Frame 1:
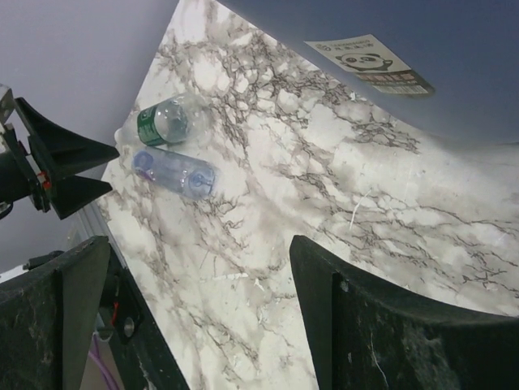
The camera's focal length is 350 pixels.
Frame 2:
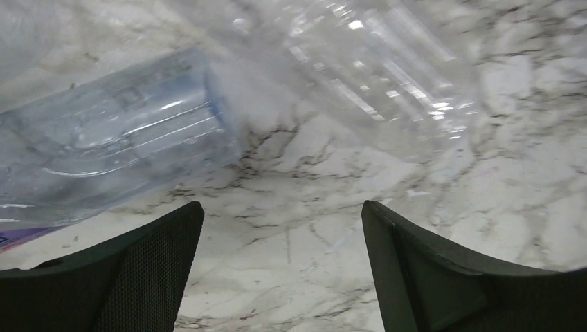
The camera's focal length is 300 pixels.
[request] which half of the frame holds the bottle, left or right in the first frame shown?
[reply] left
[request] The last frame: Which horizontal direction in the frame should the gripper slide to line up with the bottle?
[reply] left
